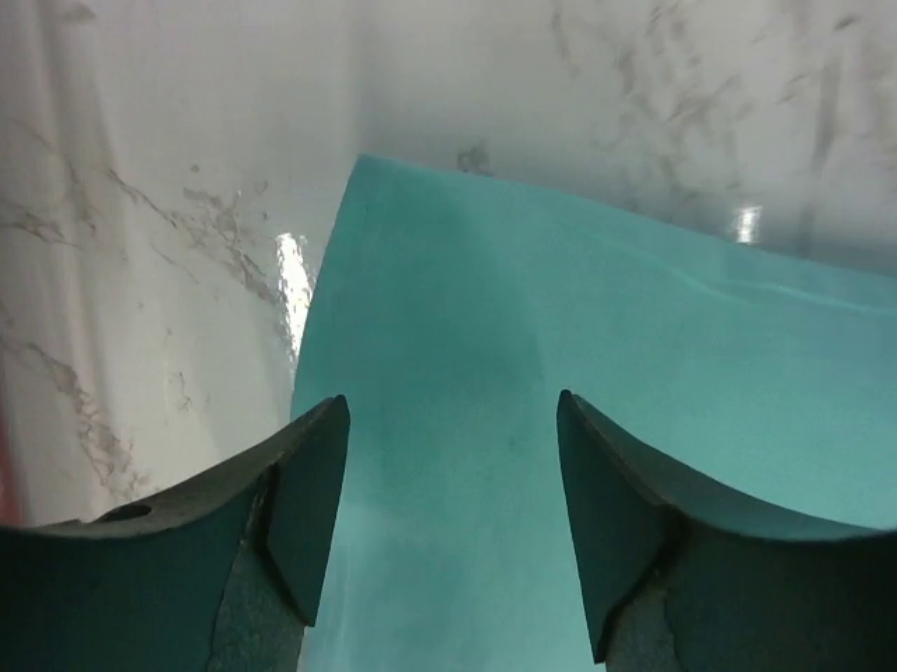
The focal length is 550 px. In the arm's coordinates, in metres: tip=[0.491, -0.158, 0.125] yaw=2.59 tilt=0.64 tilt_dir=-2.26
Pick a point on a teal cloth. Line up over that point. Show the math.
Teal cloth: at (474, 297)
Where the gripper would land: (431, 332)
Error right in the image ≈ 0.018 m
Error up in the image ≈ 0.015 m
Image right, in the arm's axes = (cos(yaw), sin(yaw)) = (cos(2.59), sin(2.59)) = (-0.852, 0.524)
Image up, in the arm's axes = (-sin(yaw), cos(yaw)) = (-0.524, -0.852)
Move = error right · image right + error up · image up = 0.018 · (-0.852, 0.524) + 0.015 · (-0.524, -0.852) = (-0.023, -0.003) m
Target = tip + move = (0.491, -0.158) + (-0.023, -0.003) = (0.468, -0.161) m
Length of the move = √((-0.023)² + (-0.003)²) = 0.023 m
Lined up to begin with (within 0.02 m)? 0.023 ≥ 0.02, so no
